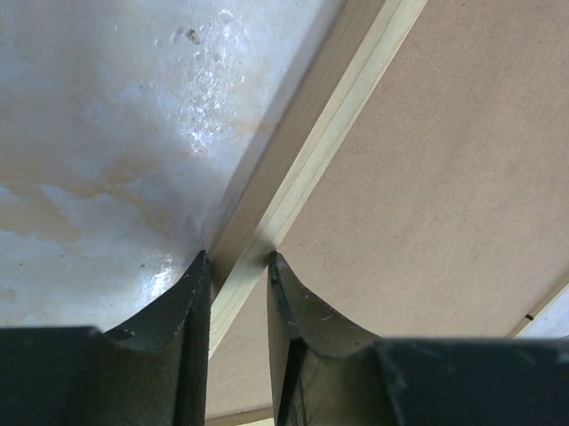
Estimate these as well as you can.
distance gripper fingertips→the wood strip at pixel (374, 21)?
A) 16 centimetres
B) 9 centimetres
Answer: B) 9 centimetres
